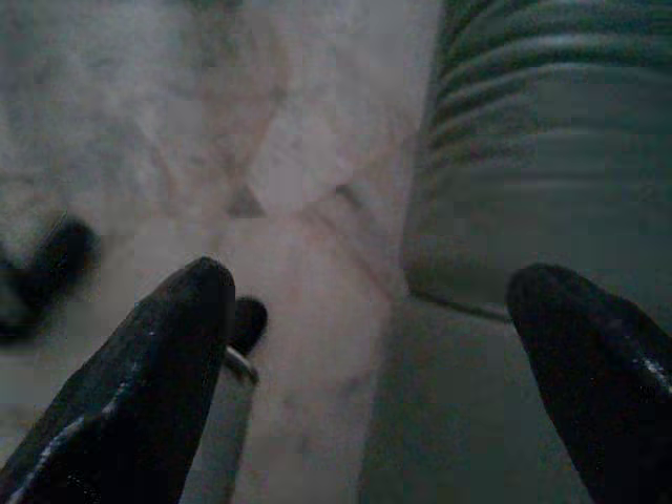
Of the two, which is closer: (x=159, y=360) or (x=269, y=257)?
(x=159, y=360)

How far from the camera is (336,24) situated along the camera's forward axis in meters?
0.68

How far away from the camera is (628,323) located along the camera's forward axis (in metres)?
0.07

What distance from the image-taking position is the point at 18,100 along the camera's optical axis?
62.1 cm

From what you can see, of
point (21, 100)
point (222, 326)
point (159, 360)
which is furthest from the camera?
point (21, 100)

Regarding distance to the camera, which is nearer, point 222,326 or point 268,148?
point 222,326

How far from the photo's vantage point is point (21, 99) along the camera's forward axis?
62.1 cm

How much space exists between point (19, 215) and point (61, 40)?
26.5cm

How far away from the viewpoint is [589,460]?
0.256 ft

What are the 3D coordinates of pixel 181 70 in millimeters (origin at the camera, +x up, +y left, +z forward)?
(273, 236, 649)

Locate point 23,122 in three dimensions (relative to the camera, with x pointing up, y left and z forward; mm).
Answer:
(186, 456, 622)

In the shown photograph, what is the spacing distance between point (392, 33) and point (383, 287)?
0.41 metres

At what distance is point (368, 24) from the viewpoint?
2.251ft

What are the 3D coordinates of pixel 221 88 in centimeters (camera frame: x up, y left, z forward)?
(24.8, 17.7, 65.7)

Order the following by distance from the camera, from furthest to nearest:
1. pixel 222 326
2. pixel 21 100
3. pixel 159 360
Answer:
pixel 21 100, pixel 222 326, pixel 159 360

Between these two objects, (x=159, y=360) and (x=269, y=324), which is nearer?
(x=159, y=360)

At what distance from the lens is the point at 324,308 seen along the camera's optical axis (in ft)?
2.23

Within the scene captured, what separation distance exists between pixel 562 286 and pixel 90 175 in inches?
27.42

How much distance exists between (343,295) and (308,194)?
0.559ft

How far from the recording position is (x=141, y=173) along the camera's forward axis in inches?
25.34

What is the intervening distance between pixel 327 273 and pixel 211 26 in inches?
16.62

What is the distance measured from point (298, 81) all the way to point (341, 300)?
35.5 cm

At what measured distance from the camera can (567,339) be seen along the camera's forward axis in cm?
8.1
